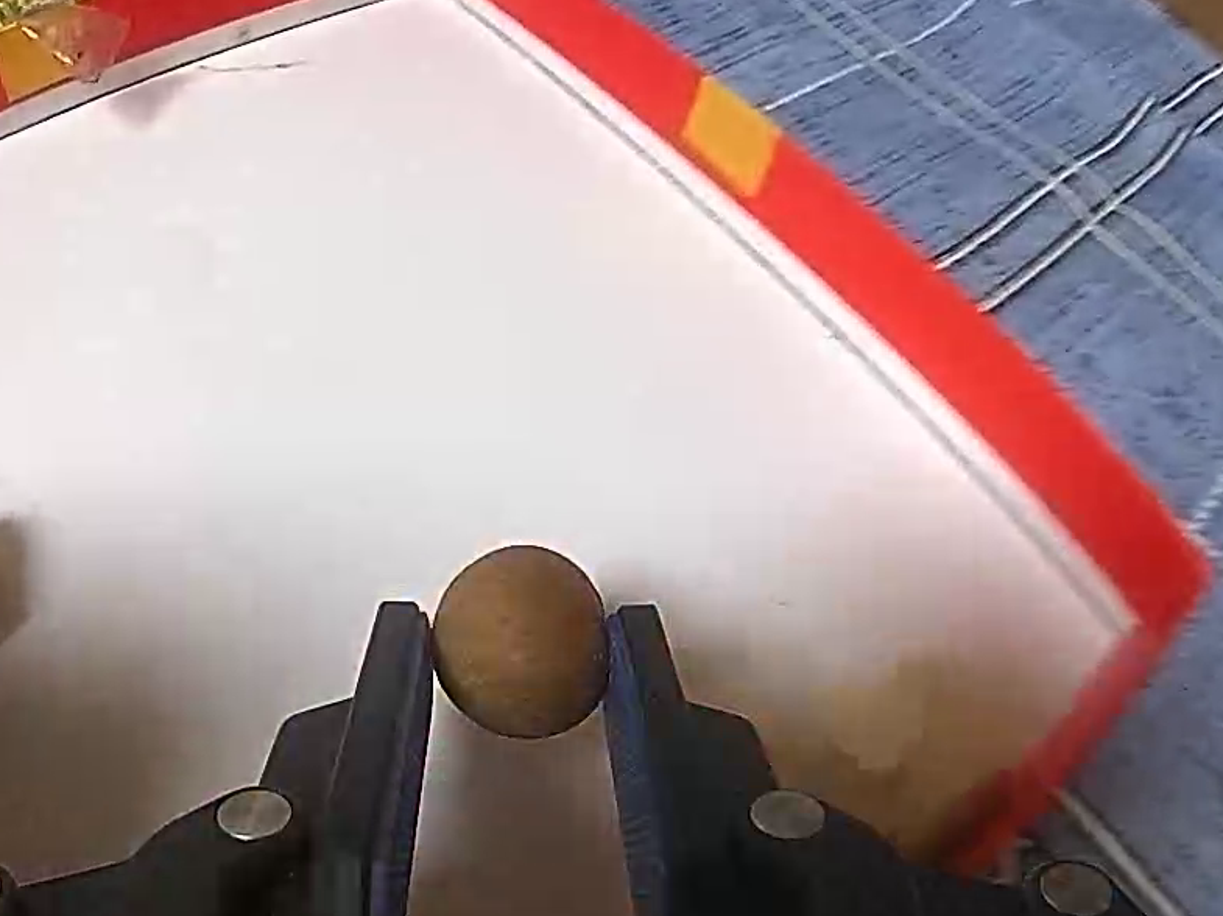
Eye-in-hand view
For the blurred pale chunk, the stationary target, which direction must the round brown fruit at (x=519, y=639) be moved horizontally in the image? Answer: Right
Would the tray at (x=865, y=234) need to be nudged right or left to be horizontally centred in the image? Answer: Left
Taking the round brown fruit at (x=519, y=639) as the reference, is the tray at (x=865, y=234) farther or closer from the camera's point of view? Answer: Farther
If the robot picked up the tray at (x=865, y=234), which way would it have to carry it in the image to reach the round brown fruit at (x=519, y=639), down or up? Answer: Down
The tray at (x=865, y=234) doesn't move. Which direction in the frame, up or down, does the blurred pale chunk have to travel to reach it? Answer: Up
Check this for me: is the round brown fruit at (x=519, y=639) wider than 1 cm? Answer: Yes
